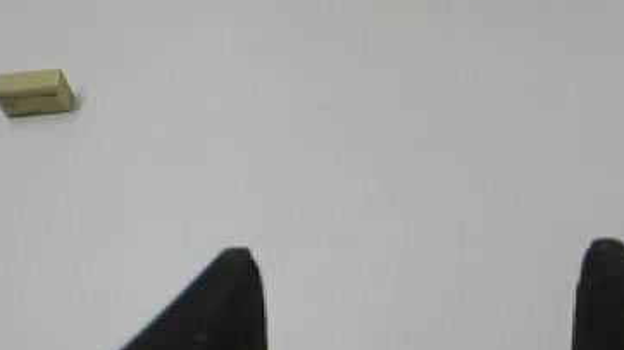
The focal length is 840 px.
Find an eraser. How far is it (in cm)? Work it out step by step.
Location: (33, 90)
Edge pixels: (31, 70), (36, 115)
Apparent size = √((36 − 31)² + (115 − 70)²) = 45 px
Real size ≈ 2.3 cm
Distance from the camera = focal length × real size ÷ apparent size = 840 × 2.3 ÷ 45 = 42.9 cm
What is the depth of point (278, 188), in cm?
39.5
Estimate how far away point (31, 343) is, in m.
0.351
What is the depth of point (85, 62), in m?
0.442
